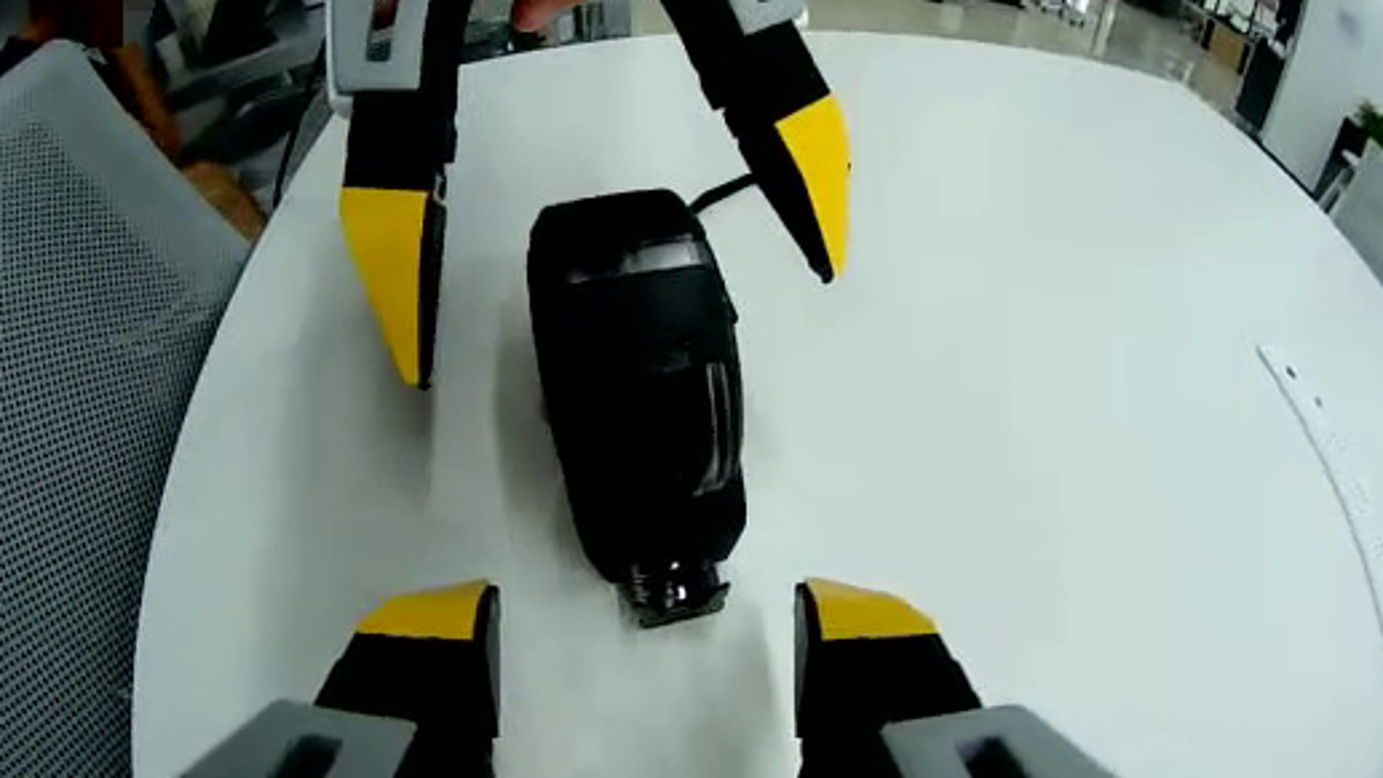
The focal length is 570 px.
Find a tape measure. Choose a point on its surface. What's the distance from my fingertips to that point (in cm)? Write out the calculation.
Where the fingertips would meet: pixel (664, 578), depth ≈ 12.5 cm
Tape measure: pixel (637, 386), depth ≈ 11.1 cm
Forward = object depth - fingertip depth = 11.1 - 12.5 = -1.4 cm
Right of the fingertips ≈ -0.6 cm
Down from the fingertips ≈ -4.9 cm
Straight-line distance = √(forward² + right² + down²) = √((-1.4)² + (-0.6)² + (-4.9)²) = 5.1 cm
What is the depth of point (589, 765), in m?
0.111
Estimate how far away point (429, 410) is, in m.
0.190
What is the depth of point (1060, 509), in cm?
14.8
